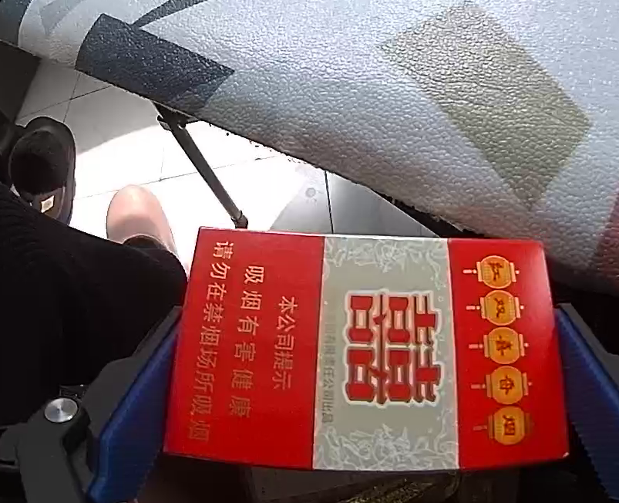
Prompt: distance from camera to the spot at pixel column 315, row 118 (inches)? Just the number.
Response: 6.6

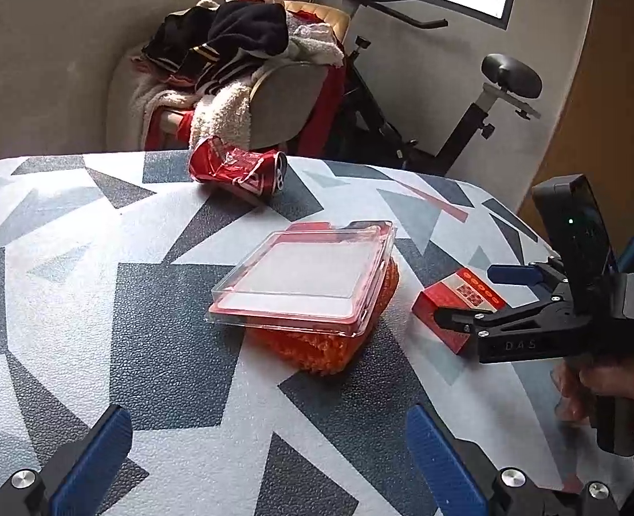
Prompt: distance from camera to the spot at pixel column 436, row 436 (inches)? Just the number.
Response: 3.7

